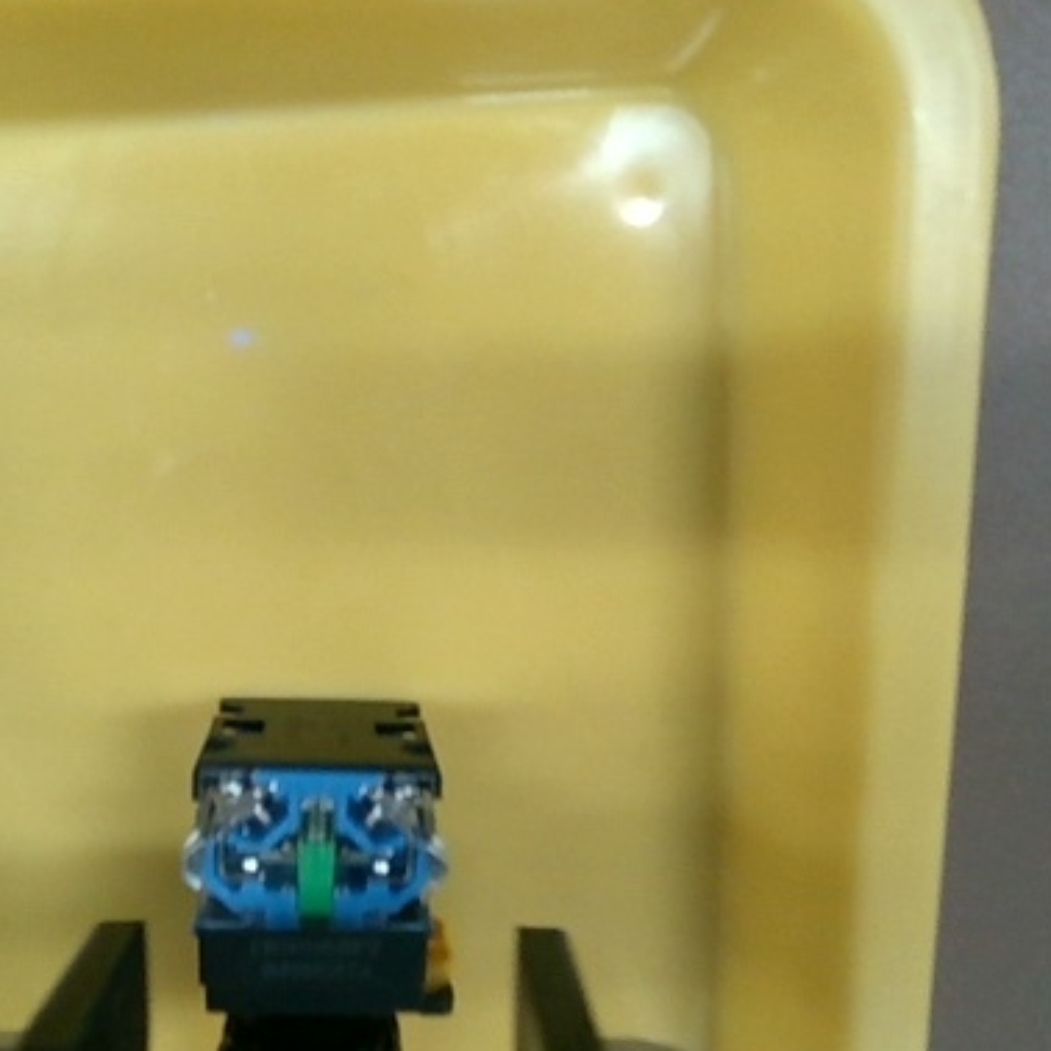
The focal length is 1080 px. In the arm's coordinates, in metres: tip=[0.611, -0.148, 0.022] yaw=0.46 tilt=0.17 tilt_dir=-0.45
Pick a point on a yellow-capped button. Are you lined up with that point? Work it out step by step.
Yellow-capped button: at (312, 893)
Going straight down, the gripper lands at: (336, 982)
Offset right in the picture ~ -0.003 m
Offset up in the picture ~ 0.019 m
Picture right, in the arm's axes = (cos(yaw), sin(yaw)) = (cos(0.46), sin(0.46)) = (0.896, 0.444)
Picture up, in the arm's axes = (-sin(yaw), cos(yaw)) = (-0.444, 0.896)
Move = offset right * picture right + offset up * picture up = -0.003 * (0.896, 0.444) + 0.019 * (-0.444, 0.896) = (-0.011, 0.016) m
Target = tip + move = (0.611, -0.148) + (-0.011, 0.016) = (0.600, -0.132) m
Length of the move = sqrt((-0.011)**2 + 0.016**2) = 0.019 m
Lined up (within 0.02 m)? 0.019 < 0.02, so yes
